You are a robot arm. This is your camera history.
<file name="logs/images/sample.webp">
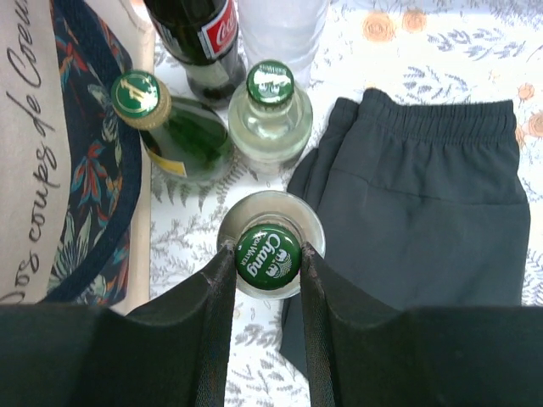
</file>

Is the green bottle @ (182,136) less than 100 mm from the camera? no
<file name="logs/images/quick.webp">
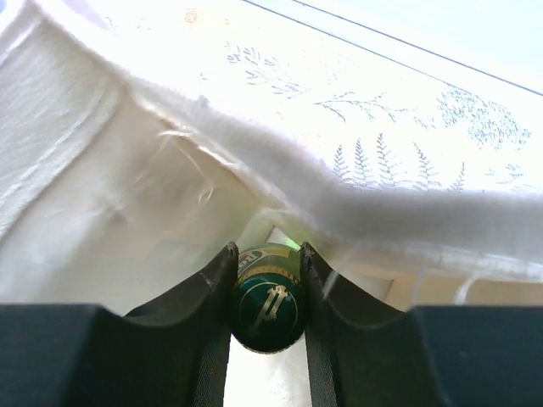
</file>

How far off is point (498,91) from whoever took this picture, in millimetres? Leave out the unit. 286
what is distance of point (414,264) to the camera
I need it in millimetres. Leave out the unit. 269
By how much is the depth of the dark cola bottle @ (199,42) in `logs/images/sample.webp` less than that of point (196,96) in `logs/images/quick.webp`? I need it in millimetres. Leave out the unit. 113
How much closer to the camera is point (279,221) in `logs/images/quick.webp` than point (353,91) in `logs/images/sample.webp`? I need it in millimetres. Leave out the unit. 52
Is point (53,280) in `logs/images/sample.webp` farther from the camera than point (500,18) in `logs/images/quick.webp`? no
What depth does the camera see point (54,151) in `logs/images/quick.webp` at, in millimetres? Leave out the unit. 343
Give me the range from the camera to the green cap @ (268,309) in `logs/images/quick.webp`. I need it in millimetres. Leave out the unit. 109
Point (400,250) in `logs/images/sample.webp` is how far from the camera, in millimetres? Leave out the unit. 321
